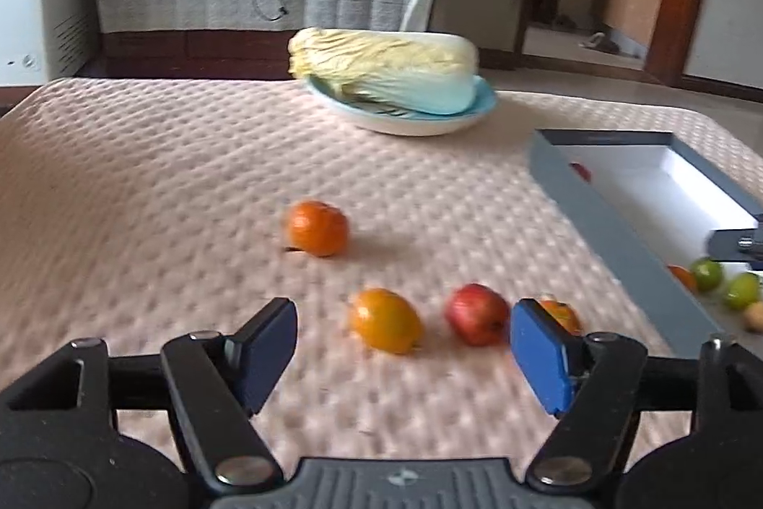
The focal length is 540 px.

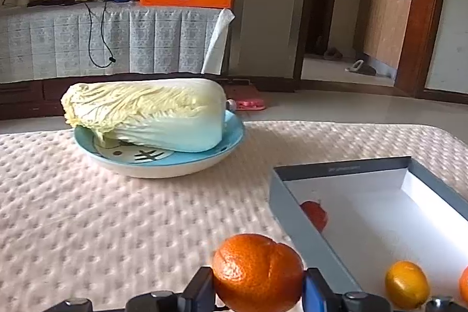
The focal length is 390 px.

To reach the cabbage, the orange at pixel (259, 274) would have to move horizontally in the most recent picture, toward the left.
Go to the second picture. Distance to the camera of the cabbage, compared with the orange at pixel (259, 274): farther.
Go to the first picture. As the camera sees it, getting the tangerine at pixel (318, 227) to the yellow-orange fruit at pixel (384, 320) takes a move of 4.4 cm right, 4.4 cm down and 6.4 cm back.
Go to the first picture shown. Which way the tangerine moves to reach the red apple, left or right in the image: right.
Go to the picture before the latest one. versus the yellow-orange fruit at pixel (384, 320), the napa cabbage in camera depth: farther
